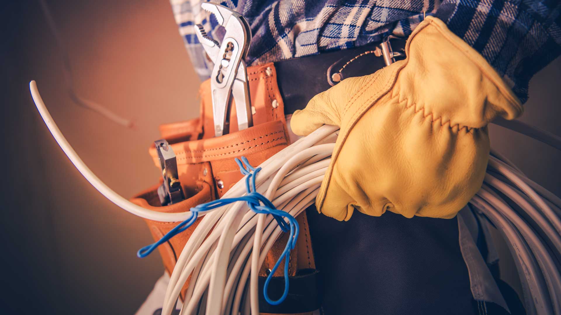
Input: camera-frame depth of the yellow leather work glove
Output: 27.1 cm.
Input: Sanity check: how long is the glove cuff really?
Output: That's around 11.0 cm.
